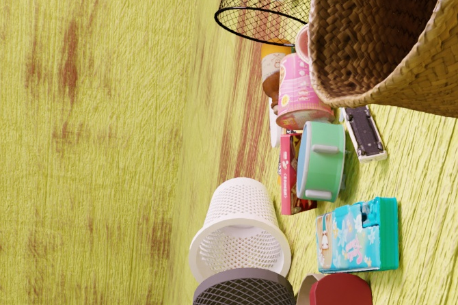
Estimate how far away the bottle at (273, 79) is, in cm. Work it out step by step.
Edge pixels: (278, 45), (272, 108)
Actual size ≈ 12.8 cm
Size in pixels = √((278 - 272)² + (108 - 45)²) = 63 px
Focal length ≈ 630 px
Depth = focal length × actual size / size in pixels = 630 × 12.8 / 63 = 128.0 cm
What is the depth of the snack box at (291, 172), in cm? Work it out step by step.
Edge pixels: (282, 134), (299, 212)
Actual size ≈ 13.5 cm
Size in pixels = √((299 - 282)² + (212 - 134)²) = 80 px
Depth = focal length × actual size / size in pixels = 630 × 13.5 / 80 = 106.3 cm
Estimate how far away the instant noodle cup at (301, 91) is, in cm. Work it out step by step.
Edge pixels: (296, 52), (296, 130)
Actual size ≈ 13.0 cm
Size in pixels = 130 - 52 = 78 px
Depth = focal length × actual size / size in pixels = 630 × 13.0 / 78 = 105.0 cm
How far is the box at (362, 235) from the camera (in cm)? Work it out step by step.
Edge pixels: (316, 235), (398, 235)
Actual size ≈ 11.6 cm
Size in pixels = 398 - 316 = 82 px
Depth = focal length × actual size / size in pixels = 630 × 11.6 / 82 = 89.1 cm
